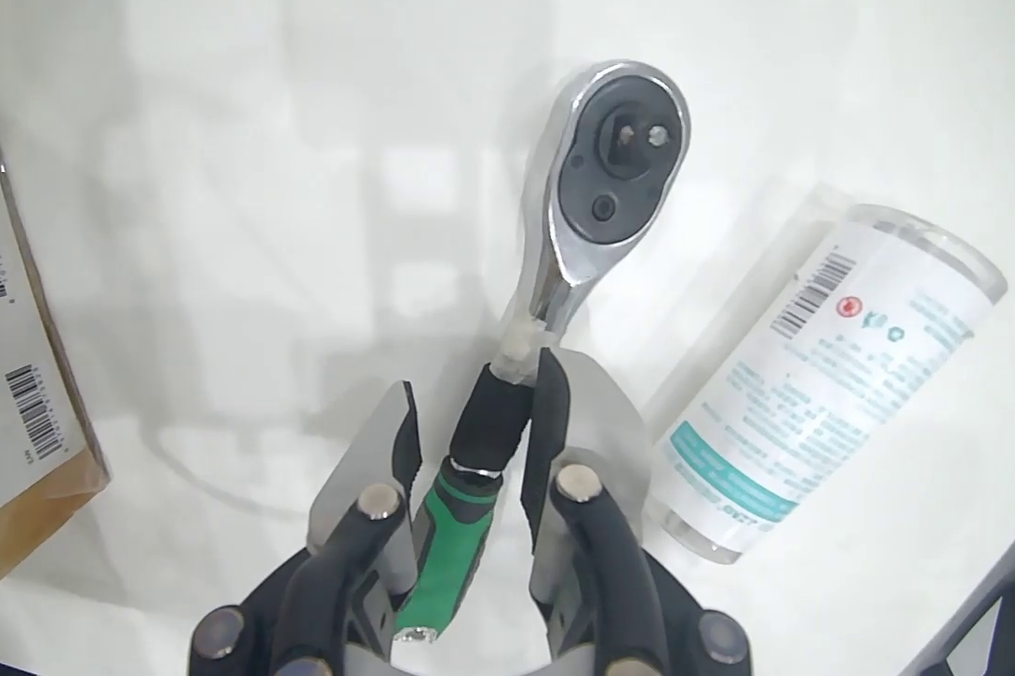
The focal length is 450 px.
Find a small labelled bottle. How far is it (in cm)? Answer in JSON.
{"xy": [888, 295], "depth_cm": 9.4}
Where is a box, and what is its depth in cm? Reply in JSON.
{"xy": [4, 458], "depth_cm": 13.9}
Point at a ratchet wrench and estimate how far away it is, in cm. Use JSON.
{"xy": [607, 155], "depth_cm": 10.4}
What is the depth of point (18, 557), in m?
0.15
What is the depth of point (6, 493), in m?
0.14
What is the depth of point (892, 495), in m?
0.16
